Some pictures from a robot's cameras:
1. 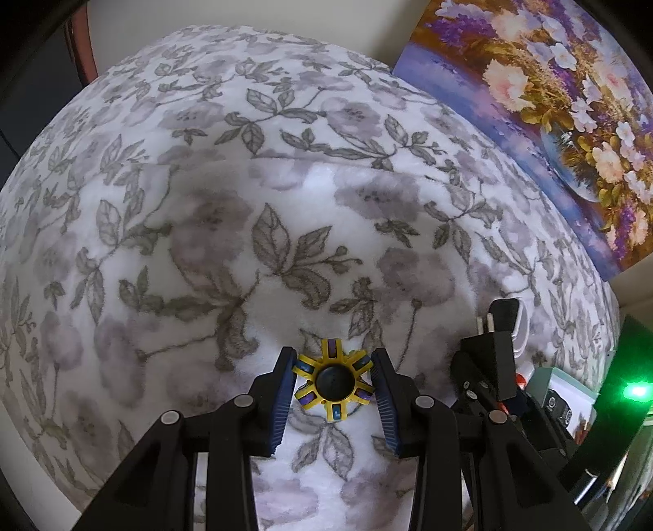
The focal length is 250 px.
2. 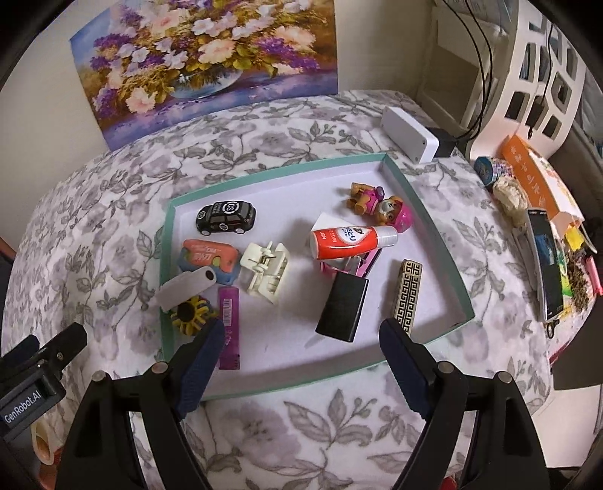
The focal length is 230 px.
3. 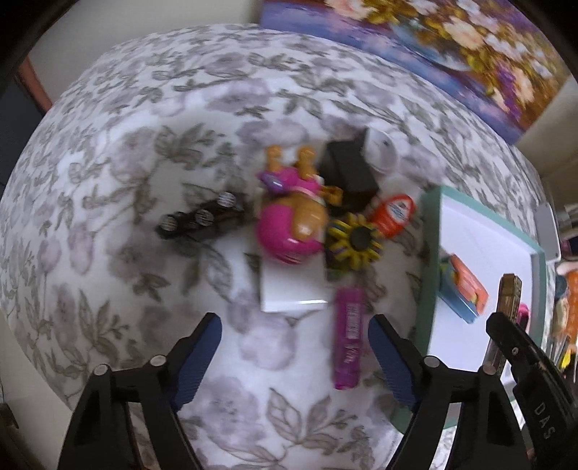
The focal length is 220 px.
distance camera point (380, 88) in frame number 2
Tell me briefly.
Roughly 17.7 inches.
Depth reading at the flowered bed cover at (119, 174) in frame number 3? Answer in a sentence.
The flowered bed cover at (119, 174) in frame number 3 sits about 6.6 inches away.
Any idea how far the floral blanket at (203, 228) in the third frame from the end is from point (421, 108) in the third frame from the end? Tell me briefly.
Straight line: 11.6 inches.
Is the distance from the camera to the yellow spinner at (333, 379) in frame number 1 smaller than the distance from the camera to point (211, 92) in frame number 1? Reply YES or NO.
YES
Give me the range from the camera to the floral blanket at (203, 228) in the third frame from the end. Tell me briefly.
About 6.2 inches from the camera.
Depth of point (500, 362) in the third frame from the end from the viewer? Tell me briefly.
About 5.5 inches from the camera.
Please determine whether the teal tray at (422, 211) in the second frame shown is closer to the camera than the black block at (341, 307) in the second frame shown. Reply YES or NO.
NO
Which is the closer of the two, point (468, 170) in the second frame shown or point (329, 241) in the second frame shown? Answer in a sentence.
Point (329, 241) in the second frame shown is closest.
